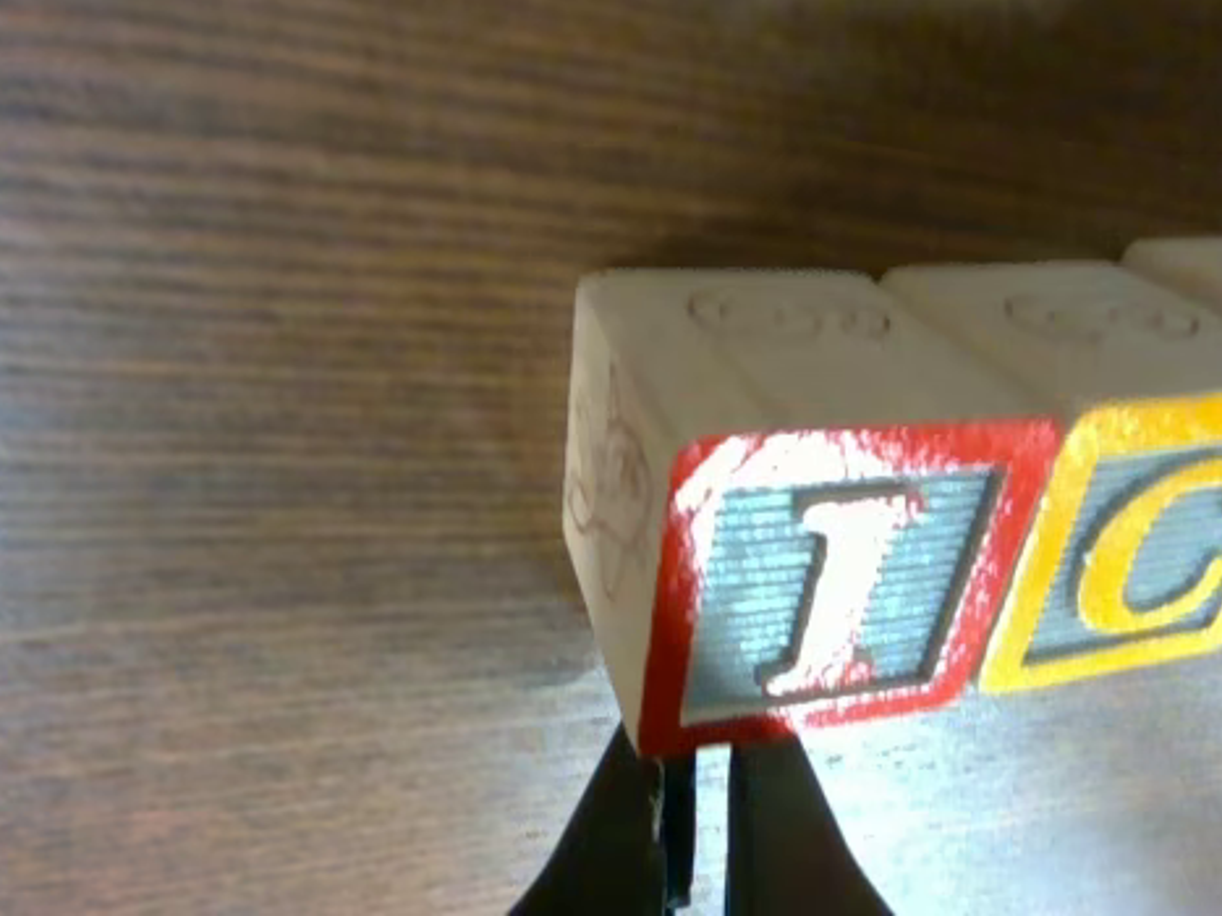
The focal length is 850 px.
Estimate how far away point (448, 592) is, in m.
0.090
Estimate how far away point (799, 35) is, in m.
0.071
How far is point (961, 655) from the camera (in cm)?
7.1
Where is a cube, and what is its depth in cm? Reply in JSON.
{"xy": [1204, 409], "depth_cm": 6.4}
